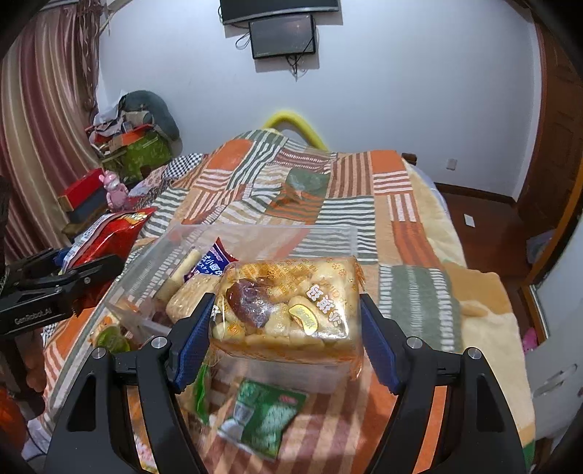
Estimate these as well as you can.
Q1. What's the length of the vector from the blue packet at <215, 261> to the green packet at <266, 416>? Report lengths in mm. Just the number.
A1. 173

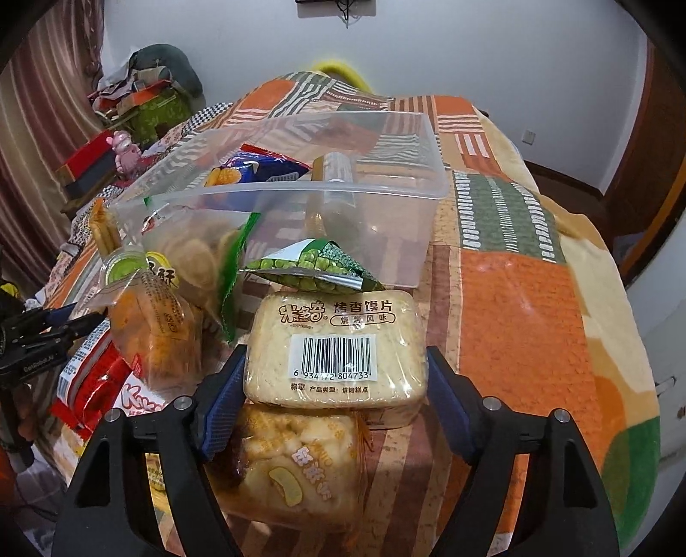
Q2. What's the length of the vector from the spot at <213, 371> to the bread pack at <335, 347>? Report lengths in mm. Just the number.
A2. 78

